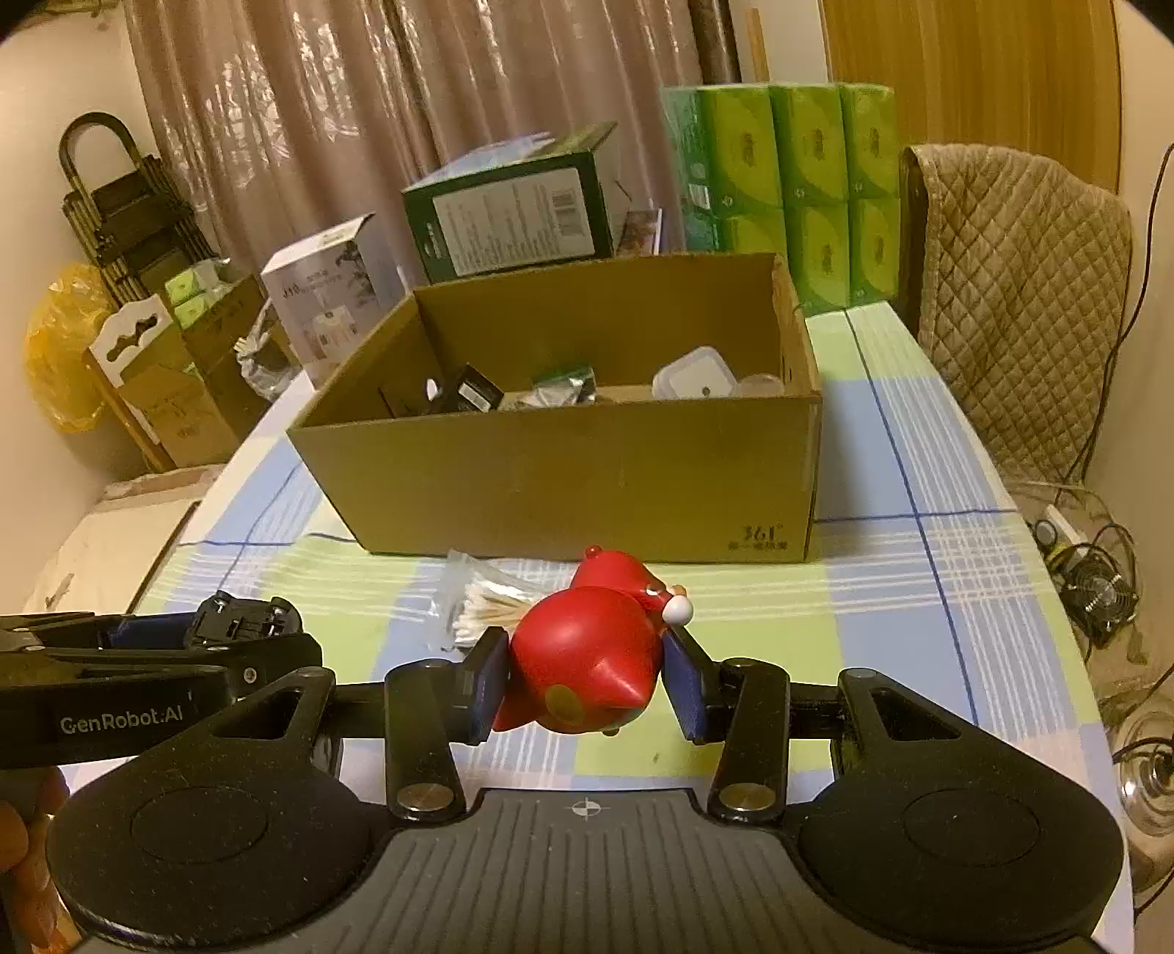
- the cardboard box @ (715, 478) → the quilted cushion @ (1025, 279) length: 25 inches
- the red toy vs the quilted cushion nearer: the red toy
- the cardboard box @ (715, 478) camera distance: 12 inches
